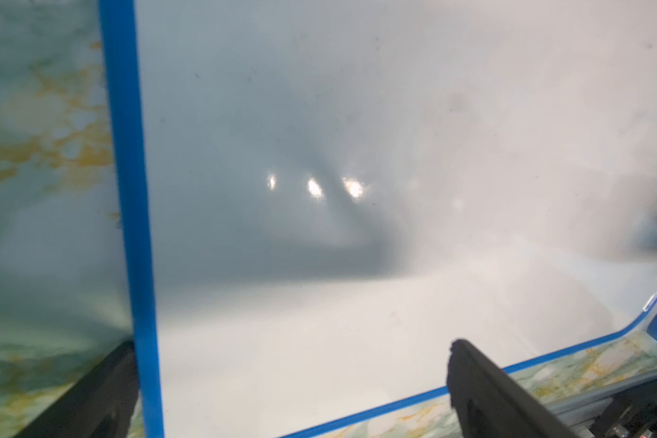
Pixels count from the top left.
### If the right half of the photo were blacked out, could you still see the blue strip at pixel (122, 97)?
yes

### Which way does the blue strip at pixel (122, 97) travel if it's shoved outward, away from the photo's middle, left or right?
left

